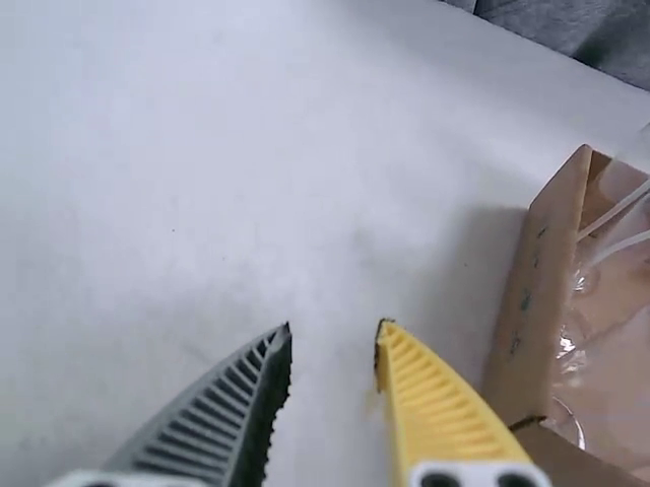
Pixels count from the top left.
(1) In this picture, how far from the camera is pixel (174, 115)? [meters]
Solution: 0.213m.
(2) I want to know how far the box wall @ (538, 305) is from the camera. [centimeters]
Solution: 16.8cm.
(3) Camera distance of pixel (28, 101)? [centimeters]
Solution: 19.5cm.
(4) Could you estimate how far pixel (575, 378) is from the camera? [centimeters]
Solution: 20.6cm.
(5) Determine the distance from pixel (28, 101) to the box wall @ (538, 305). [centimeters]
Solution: 22.1cm.
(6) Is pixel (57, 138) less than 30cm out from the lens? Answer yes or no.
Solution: Yes.
